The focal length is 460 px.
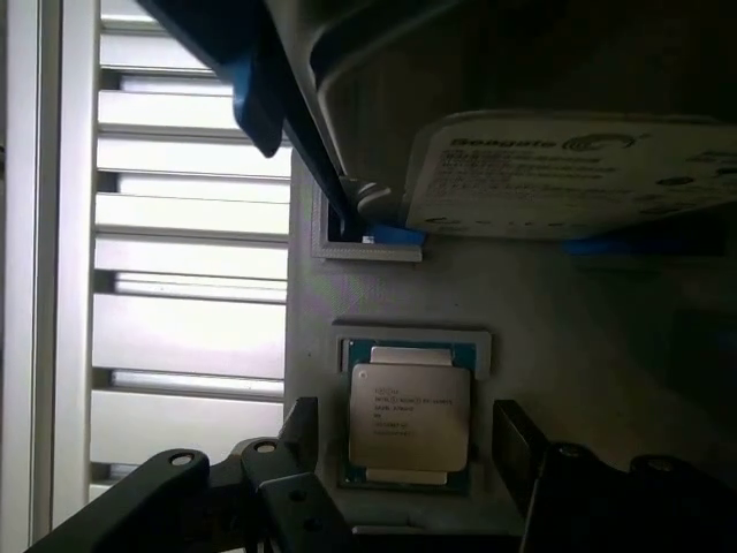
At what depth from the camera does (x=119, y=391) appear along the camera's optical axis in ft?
0.606

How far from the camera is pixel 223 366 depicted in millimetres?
181

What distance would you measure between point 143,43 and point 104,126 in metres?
0.036

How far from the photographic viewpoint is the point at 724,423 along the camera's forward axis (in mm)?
166

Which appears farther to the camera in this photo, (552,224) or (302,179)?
(302,179)

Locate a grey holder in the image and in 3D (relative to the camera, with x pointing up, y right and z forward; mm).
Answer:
[484, 353], at (-25, 41, 159)

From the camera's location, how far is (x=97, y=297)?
183 millimetres

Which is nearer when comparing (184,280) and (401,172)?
(401,172)

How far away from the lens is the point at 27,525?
185 millimetres

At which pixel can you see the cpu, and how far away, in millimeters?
[409, 417], 159 millimeters

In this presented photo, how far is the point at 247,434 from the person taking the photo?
18.2 cm

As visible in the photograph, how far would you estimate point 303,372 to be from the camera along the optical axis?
0.172 meters

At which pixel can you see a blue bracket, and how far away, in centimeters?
[258,98], 4.3 centimeters

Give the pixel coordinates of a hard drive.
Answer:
[565, 174]

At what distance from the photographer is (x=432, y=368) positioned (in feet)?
0.521

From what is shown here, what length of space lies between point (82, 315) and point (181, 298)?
0.042 meters

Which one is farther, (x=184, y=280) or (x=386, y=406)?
(x=184, y=280)

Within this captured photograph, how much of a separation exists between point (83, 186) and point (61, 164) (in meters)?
0.013

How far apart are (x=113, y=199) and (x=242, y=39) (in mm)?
170

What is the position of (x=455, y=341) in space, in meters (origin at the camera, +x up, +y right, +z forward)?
(-0.021, 0.031, 0.161)

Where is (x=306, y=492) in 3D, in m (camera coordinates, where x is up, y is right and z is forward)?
(-0.038, -0.011, 0.082)
